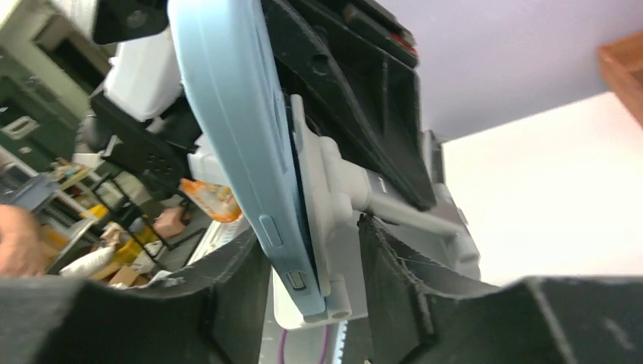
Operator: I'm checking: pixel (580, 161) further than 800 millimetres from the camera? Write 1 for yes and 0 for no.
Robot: 0
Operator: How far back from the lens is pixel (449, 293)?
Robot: 63 millimetres
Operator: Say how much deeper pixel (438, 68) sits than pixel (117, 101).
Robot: 218 millimetres
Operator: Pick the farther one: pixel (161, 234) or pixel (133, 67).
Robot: pixel (161, 234)
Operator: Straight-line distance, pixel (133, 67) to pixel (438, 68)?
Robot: 469 millimetres
